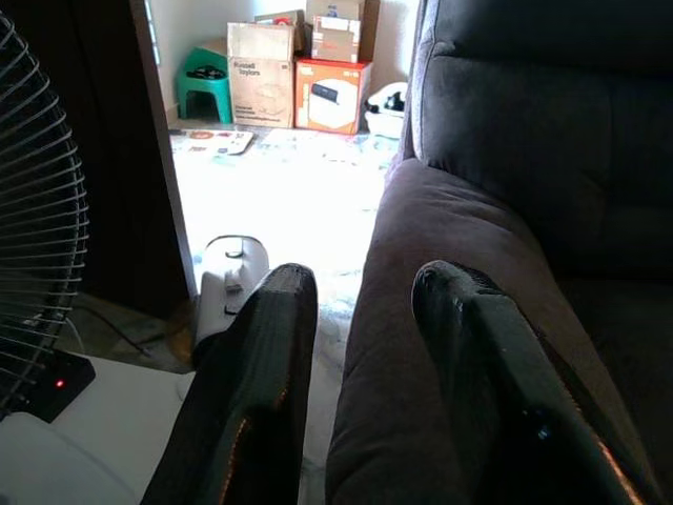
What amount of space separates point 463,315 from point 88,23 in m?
0.965

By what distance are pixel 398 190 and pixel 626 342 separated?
1.254 ft

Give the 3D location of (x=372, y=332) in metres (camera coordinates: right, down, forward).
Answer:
(0.028, 0.079, 0.393)

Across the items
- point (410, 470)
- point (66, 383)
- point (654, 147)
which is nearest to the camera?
point (410, 470)

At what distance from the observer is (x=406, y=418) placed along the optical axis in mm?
306

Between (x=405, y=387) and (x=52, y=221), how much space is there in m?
0.285

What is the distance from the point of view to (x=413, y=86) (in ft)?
2.530

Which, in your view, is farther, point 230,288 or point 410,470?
point 230,288

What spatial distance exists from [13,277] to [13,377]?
0.255ft

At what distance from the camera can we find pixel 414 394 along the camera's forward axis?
1.049ft

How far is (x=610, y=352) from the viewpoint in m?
0.550

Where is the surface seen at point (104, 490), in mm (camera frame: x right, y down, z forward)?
(-247, 252, 432)

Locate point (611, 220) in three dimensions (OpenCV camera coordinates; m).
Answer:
(0.429, -0.043, 0.676)

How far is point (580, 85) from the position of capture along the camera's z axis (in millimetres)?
645

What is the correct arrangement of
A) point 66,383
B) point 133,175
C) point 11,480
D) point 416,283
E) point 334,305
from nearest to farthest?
point 416,283, point 11,480, point 66,383, point 133,175, point 334,305

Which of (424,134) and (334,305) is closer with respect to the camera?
(424,134)

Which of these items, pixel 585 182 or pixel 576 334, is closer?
pixel 576 334

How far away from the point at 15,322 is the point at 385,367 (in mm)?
274

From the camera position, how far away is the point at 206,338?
0.843 m

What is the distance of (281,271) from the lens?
9.3cm

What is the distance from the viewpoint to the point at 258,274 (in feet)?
3.280

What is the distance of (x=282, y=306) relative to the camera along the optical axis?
75mm

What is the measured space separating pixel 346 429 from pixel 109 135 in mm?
844
